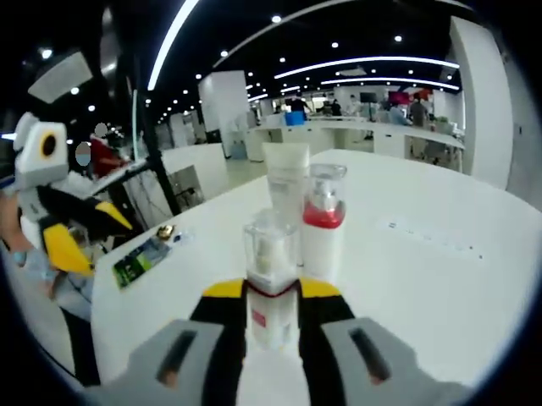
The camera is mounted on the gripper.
How far from the camera would you say point 343,313 is? Answer in cm.
6.8 centimeters

What's the camera depth reading for point 230,75? Answer in cm.
381.6 centimeters

Depth of point 237,149 from the viewer? Answer in cm.
425.2 centimeters

Depth of point 200,128 from the viewer? Answer in cm.
470.3 centimeters

Point 362,193 vs point 257,278, which is nearer the lens?
point 257,278

Find the distance between point 374,162 and the camera. Answer in cm.
65.1 centimeters

